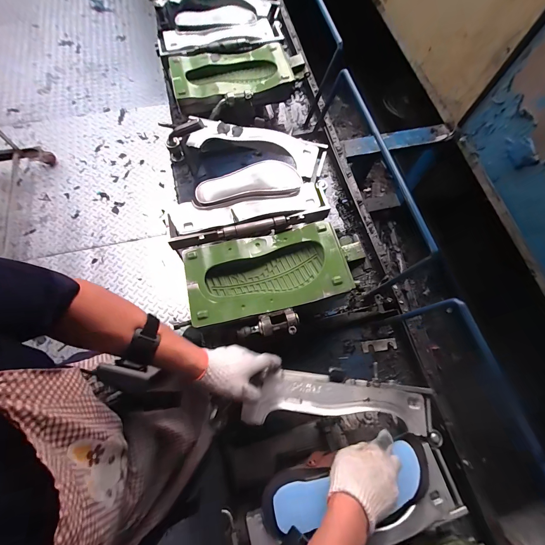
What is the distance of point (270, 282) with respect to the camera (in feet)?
2.090

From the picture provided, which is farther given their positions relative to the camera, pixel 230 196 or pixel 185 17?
pixel 185 17

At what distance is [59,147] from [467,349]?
9.681 ft

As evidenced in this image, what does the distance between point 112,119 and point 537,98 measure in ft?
8.175

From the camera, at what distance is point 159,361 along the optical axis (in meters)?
0.416

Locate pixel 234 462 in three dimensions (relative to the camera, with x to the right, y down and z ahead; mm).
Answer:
(-85, 421, 626)

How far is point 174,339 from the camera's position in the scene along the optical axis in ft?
1.369

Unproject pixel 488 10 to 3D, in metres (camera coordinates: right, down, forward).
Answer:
(0.731, -0.886, 0.958)

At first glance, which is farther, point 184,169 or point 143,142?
point 143,142

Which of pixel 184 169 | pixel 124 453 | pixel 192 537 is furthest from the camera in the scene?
pixel 184 169

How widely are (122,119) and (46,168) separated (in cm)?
63.1

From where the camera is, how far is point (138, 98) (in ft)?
7.127

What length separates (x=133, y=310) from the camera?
1.334ft

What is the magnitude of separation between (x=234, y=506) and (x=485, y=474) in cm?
138.8

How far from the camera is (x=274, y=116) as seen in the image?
1.039 m

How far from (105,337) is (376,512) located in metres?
0.418

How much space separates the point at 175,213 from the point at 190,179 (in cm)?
91.2

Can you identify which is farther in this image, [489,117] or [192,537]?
[489,117]

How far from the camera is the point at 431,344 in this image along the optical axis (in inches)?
57.41

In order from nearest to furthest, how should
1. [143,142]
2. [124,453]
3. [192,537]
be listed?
[124,453], [192,537], [143,142]

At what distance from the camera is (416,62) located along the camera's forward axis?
4.096 ft

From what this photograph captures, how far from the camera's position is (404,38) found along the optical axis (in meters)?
1.274

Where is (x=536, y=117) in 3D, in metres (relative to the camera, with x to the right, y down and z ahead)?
(0.777, -0.456, 0.834)
